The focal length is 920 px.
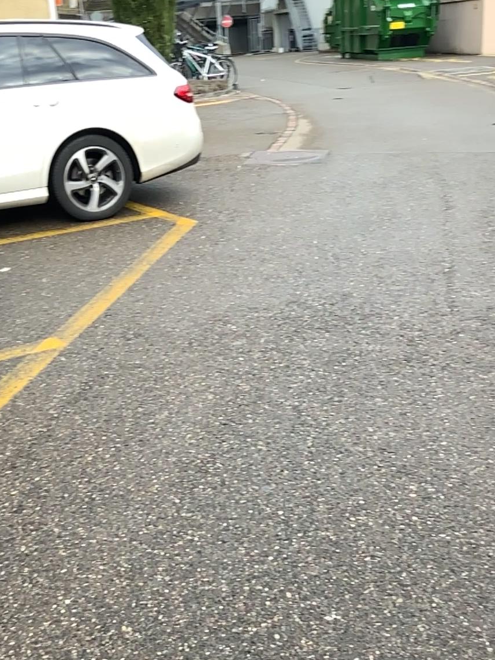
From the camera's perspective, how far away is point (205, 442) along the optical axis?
3550 millimetres

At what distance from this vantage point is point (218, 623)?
2.48 m

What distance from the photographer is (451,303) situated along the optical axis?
4867 millimetres

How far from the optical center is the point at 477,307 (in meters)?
4.79

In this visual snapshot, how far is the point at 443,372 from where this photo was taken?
407cm

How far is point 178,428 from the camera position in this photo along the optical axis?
3.67 meters

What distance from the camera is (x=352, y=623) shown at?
8.07 feet

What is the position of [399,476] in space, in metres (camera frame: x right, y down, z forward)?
(0.53, 0.51, 3.23)

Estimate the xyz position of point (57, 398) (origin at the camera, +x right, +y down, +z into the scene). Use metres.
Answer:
(-0.83, 0.30, 3.98)

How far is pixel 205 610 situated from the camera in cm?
254

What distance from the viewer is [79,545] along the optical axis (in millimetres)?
2869

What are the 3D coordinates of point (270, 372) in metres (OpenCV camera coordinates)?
(0.10, 0.19, 4.19)

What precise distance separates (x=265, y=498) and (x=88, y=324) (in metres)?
2.10
